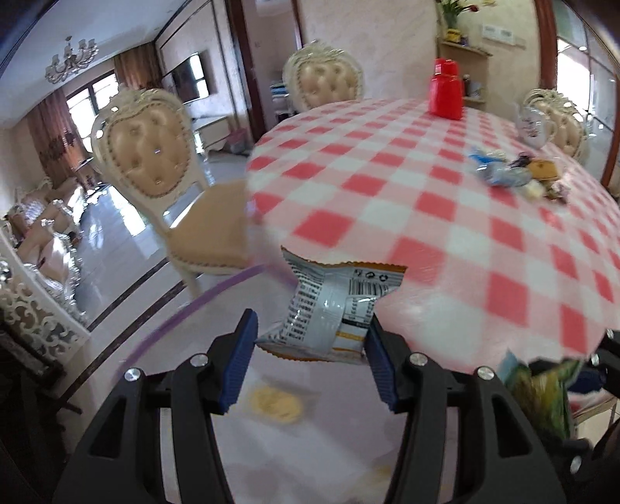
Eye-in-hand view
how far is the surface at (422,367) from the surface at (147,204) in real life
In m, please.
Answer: approx. 0.952 m
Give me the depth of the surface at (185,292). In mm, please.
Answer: approx. 1255 mm
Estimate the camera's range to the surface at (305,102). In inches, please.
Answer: approx. 45.3 in
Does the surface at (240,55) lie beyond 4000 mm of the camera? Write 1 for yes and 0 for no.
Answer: 0
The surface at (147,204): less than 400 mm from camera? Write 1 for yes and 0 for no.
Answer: 0
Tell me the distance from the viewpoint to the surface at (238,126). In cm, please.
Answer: approx. 263.9 cm
